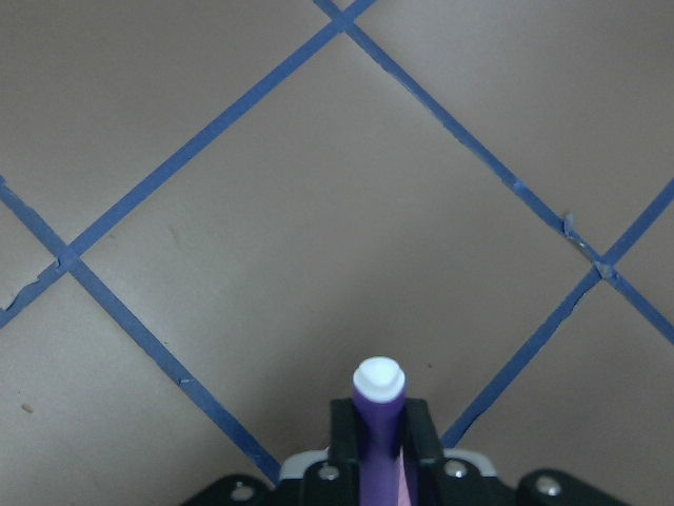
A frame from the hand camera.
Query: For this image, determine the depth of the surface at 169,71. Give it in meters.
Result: about 0.32 m
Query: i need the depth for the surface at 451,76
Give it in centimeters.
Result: about 34 cm
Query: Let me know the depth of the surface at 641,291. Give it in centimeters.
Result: about 32 cm
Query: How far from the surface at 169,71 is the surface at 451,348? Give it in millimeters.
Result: about 258 mm
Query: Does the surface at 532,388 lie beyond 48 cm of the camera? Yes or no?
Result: no
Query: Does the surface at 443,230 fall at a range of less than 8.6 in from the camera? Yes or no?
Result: no
